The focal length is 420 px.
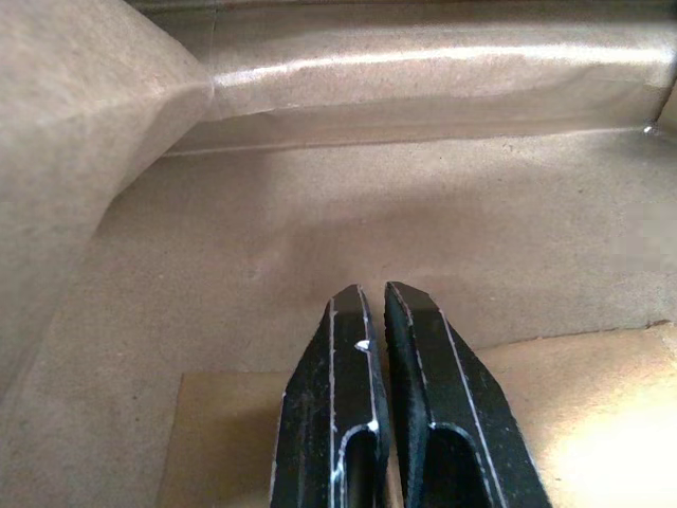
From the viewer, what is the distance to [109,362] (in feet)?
0.330

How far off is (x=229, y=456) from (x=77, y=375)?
0.146 feet

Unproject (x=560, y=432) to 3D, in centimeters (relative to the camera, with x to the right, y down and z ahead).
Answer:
(4.7, 3.7, 8.6)

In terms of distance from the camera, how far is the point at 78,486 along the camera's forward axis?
83mm

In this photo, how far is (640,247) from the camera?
0.117m

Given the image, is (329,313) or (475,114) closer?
(329,313)

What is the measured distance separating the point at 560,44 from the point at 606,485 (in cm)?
12.2

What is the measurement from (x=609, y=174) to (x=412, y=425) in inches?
4.66

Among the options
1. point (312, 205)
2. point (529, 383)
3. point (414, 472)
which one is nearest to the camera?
point (414, 472)

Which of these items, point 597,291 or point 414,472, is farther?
point 597,291

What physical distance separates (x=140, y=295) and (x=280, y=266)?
0.039m

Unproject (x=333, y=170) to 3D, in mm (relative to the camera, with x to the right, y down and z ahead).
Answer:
(0, -28, 140)

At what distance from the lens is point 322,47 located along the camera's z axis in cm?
12.5

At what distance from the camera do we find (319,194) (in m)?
0.134

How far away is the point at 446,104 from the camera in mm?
137

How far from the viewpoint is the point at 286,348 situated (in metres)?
0.101

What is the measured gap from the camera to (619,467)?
81 millimetres

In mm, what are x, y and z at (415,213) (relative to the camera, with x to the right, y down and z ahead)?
(25, -13, 129)

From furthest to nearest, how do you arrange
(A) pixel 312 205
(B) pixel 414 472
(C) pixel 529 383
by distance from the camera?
(A) pixel 312 205, (C) pixel 529 383, (B) pixel 414 472

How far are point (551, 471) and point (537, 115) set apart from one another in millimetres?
113

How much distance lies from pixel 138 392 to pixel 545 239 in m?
0.115

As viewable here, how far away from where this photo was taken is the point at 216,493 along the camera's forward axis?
3.13 inches

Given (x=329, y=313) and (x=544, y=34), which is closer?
(x=329, y=313)
